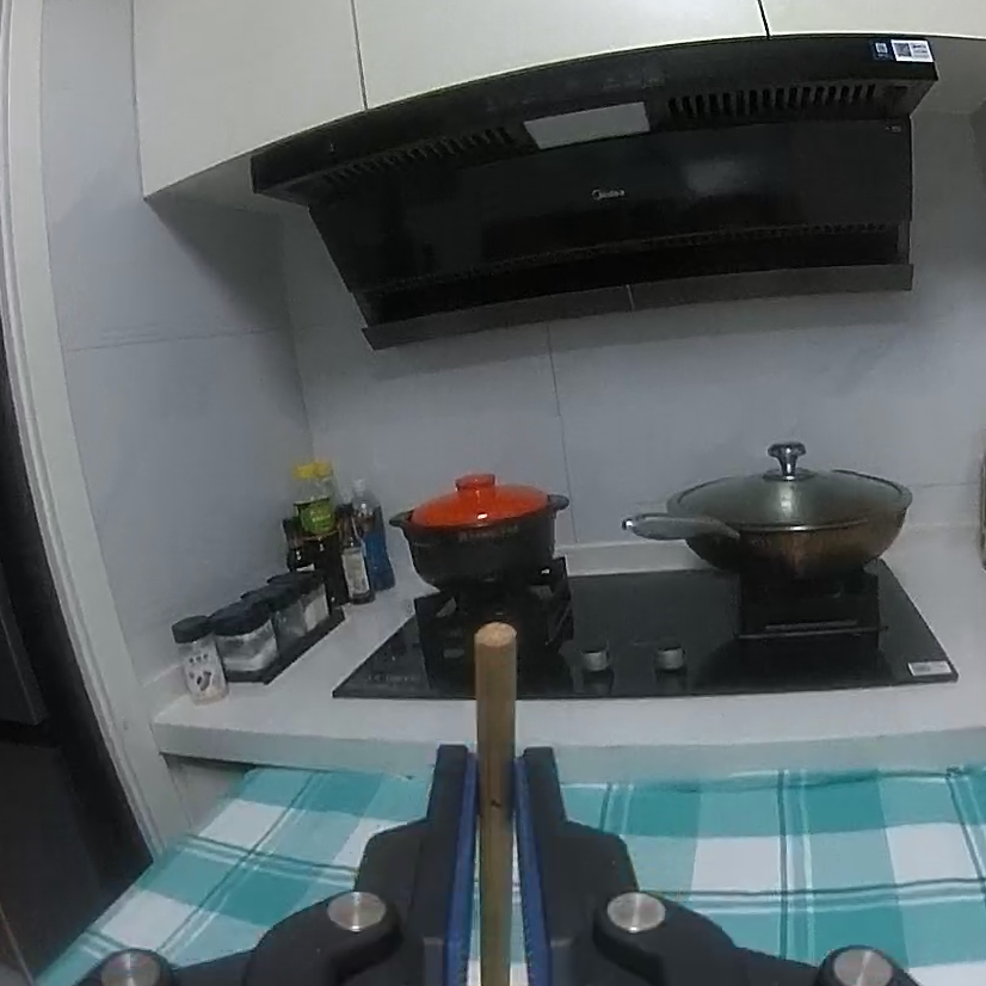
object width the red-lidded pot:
202 mm
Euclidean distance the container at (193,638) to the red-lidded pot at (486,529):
414 mm
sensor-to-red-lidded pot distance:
941 mm
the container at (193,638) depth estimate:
917 mm
